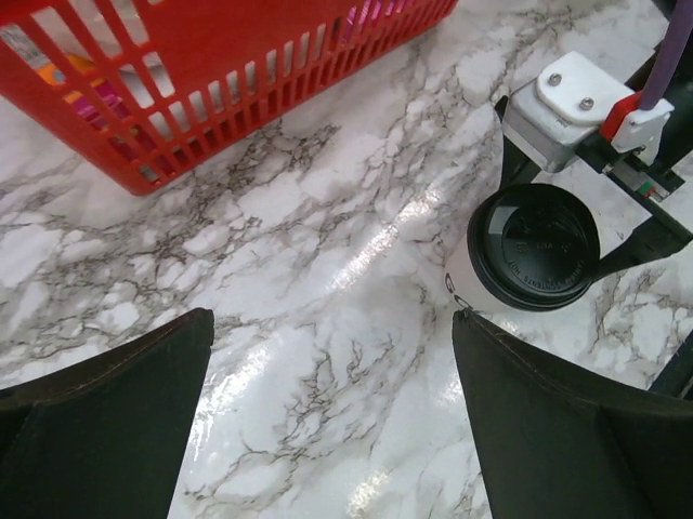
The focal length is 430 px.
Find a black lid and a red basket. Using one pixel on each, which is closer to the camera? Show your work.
Black lid: pixel (535, 248), depth ≈ 27.4 cm
Red basket: pixel (285, 49), depth ≈ 30.8 cm
Comparison: 27.4 < 30.8
Closer to the camera: black lid
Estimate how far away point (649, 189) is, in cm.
22.7
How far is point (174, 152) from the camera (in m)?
0.341
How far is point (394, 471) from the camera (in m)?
0.339
